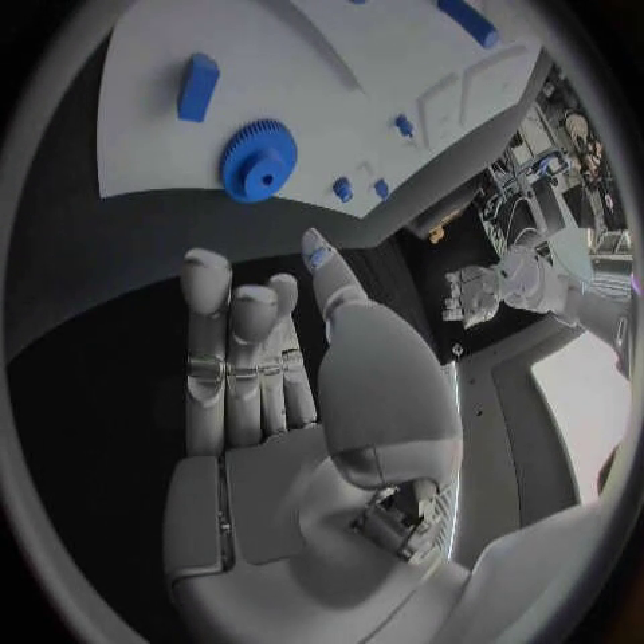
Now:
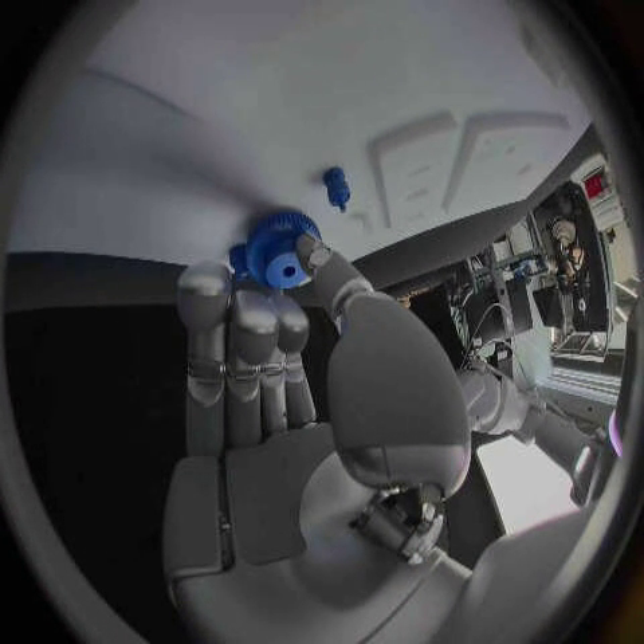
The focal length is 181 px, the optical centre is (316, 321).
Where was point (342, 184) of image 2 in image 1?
[408, 124]
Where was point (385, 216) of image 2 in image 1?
[424, 141]
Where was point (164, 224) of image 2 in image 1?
[307, 162]
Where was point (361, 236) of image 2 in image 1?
[409, 160]
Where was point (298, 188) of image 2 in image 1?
[382, 131]
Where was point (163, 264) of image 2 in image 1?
[282, 205]
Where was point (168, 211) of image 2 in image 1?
[314, 151]
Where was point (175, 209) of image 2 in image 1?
[319, 150]
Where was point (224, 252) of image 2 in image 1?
[330, 185]
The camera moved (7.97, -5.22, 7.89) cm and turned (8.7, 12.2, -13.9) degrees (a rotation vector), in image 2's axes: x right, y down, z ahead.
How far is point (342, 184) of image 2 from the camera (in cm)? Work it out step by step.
Match in image 1: (408, 124)
Lens distortion: too large to triangulate
Estimated depth ≈ 9.2 cm
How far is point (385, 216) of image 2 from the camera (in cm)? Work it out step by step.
Match in image 1: (424, 141)
Lens distortion: too large to triangulate
Estimated depth ≈ 15.6 cm
